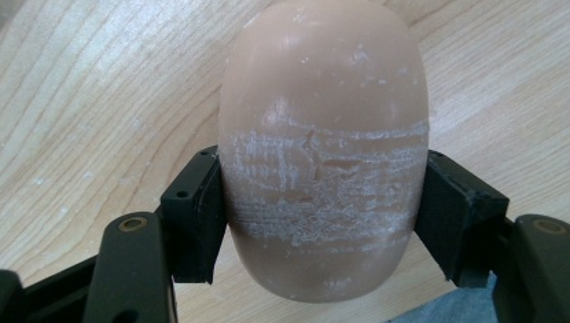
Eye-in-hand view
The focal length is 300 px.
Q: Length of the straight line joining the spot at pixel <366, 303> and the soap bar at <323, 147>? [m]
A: 0.120
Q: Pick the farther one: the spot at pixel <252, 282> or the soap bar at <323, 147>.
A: spot at pixel <252, 282>
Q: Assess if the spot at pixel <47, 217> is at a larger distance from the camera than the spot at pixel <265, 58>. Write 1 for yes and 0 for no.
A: 1
